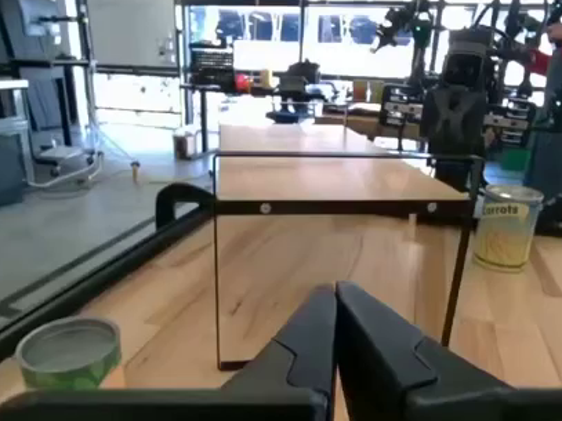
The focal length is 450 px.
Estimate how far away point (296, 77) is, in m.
3.504
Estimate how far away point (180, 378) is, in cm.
36.1
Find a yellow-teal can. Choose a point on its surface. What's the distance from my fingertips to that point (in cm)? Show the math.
Where the fingertips would meet: pixel (333, 302), depth ≈ 11.0 cm
Yellow-teal can: pixel (512, 200), depth ≈ 55.1 cm
Ahead = object depth - fingertip depth = 55.1 - 11.0 = 44.1 cm
Right of the fingertips ≈ 26.3 cm
Down from the fingertips ≈ -4.8 cm
Straight-line distance = √(ahead² + right² + down²) = √(44.1² + 26.3² + (-4.8)²) = 51.6 cm
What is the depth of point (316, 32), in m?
4.052
